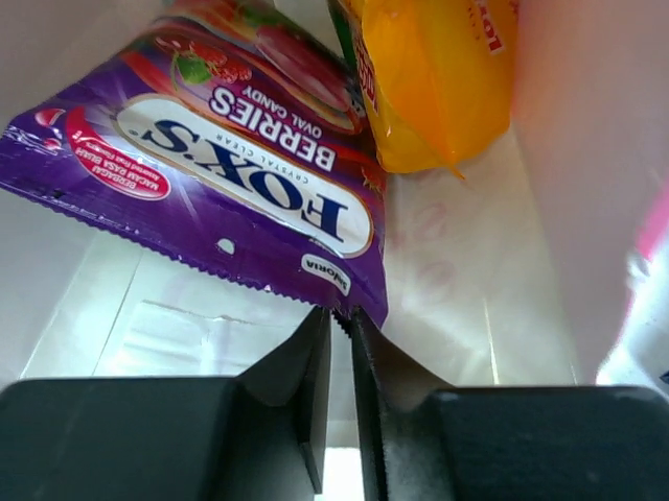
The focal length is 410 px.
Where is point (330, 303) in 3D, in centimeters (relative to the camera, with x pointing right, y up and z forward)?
(-0.4, -1.6, 14.5)

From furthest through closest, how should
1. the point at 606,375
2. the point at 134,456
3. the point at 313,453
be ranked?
the point at 606,375
the point at 313,453
the point at 134,456

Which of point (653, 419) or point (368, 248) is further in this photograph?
point (368, 248)

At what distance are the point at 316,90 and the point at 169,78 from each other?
6.7 centimetres

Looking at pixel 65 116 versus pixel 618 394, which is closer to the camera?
pixel 618 394

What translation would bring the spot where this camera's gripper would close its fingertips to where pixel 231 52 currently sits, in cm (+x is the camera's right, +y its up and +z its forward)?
(-4.7, 10.6, 2.7)

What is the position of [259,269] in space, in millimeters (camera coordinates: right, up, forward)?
(-28, -4, 139)

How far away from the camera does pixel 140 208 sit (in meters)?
0.127

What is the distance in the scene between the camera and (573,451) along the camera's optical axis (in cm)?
3.0

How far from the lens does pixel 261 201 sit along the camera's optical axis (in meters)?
0.149

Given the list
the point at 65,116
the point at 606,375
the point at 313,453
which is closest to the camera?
the point at 313,453

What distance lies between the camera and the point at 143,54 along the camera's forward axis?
15.6 cm

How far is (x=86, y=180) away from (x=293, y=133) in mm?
80

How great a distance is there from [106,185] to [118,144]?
0.015 metres

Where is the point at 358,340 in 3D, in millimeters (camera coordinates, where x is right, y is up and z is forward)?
(4, -23, 112)

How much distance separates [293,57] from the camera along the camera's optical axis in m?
0.197

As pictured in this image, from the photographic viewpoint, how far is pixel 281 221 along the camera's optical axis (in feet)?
0.490

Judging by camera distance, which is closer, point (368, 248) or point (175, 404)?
point (175, 404)

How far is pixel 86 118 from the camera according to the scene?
13.1 centimetres

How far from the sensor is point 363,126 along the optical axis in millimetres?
198

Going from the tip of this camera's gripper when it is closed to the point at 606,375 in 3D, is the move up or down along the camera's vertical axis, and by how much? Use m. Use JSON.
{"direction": "down", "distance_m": 0.045}

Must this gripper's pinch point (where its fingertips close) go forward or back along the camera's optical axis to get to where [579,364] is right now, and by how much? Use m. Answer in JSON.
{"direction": "forward", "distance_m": 0.070}

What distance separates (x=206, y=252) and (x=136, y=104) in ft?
0.198

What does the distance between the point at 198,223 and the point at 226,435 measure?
0.350ft

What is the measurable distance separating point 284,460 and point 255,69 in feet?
0.549

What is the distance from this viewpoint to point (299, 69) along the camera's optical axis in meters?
0.195

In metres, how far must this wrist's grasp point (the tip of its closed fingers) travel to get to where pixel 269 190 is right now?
0.050
